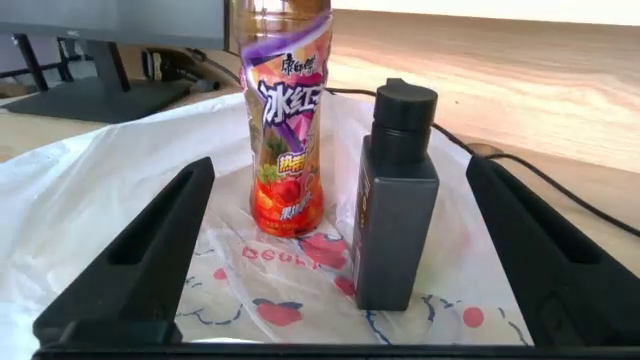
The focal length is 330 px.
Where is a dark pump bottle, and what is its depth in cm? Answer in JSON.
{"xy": [398, 184], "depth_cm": 17.1}
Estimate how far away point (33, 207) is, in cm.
20.5
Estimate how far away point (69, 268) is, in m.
0.221
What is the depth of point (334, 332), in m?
0.207
